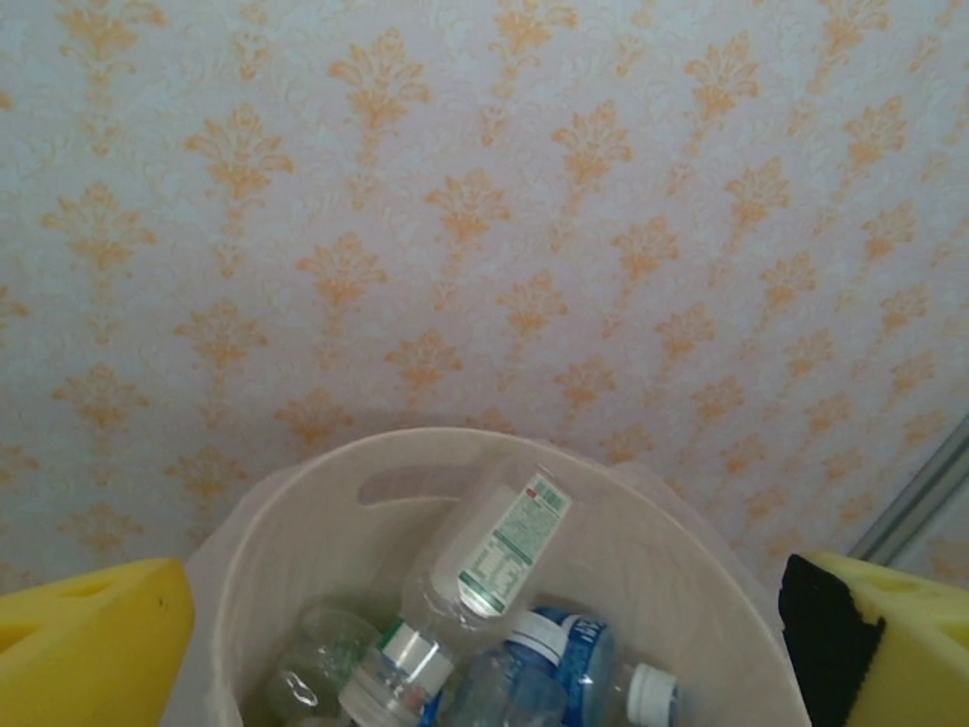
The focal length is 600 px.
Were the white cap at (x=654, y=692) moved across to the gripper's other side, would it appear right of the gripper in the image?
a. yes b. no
b
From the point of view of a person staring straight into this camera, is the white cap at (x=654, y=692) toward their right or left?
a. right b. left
b
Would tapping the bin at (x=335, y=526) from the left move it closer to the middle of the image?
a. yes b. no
a
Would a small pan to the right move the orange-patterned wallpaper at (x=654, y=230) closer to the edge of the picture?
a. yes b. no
b
